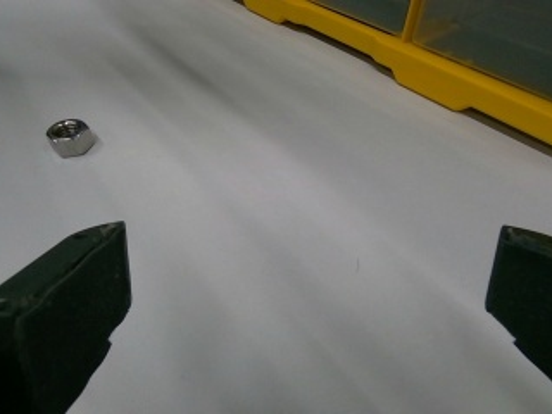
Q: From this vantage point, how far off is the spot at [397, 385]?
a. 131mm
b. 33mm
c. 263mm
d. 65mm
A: a.
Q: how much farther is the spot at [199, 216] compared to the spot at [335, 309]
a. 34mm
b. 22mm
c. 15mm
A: a.
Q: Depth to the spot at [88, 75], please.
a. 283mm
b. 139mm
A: a.
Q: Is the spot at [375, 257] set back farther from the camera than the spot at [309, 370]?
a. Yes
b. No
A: a.
